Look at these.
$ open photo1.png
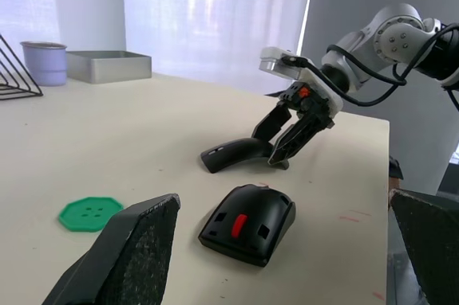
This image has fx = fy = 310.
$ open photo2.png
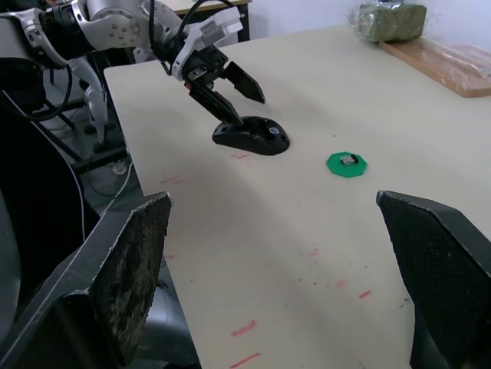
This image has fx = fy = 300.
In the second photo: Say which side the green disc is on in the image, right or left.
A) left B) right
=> B) right
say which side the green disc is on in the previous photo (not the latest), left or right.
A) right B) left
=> B) left
